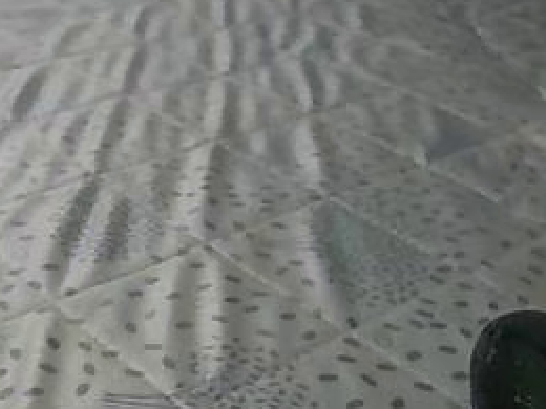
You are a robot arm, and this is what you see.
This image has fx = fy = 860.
Along the camera's viewing axis, point (309, 87) is 27.1 inches out.
Measured point to point, point (263, 17) and point (164, 303) are 18.7 inches apart.
Comparing point (263, 17) and point (255, 141), the more distant object is point (263, 17).
When point (11, 196) and point (164, 303) are compared by camera distance, the farther is point (11, 196).
Of point (263, 376) and point (93, 87), the one with the larger depth is point (93, 87).
The segment joining point (263, 376) and point (309, 87) has a length of 14.1 inches.
